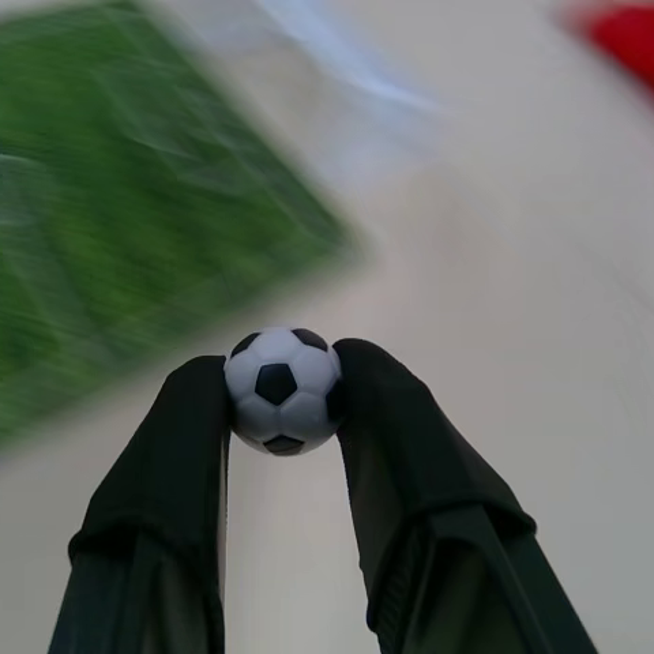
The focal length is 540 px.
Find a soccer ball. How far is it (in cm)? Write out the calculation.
Pixel: (282, 386)
Edge pixels: (277, 329), (293, 454)
Apparent size = √((293 − 277)² + (454 − 329)²) = 126 px
True size ≈ 2.1 cm
Distance = focal length × true size / apparent size = 540 × 2.1 / 126 = 9.0 cm
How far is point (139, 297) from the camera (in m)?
0.186
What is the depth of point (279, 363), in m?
0.086
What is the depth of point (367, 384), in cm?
8.1
